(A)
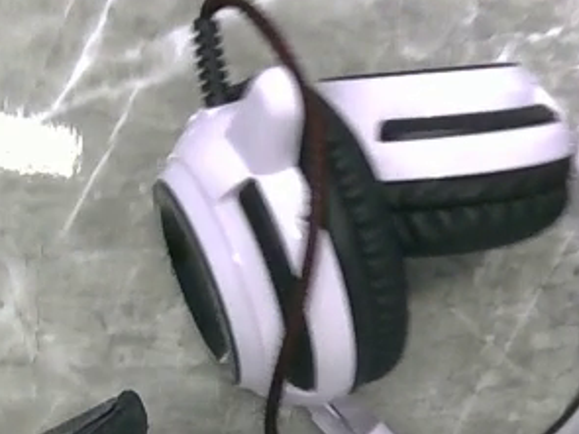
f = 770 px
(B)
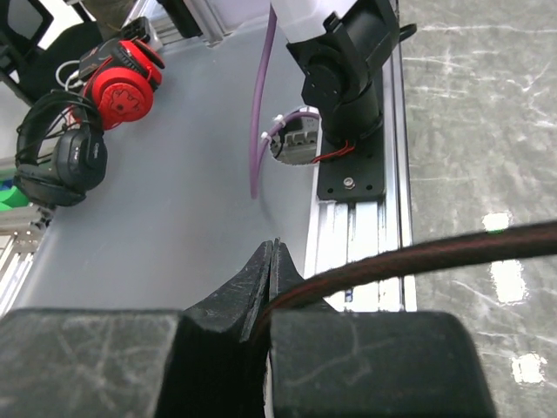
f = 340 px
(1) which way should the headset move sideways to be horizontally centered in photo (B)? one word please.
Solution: right
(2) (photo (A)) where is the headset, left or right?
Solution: right
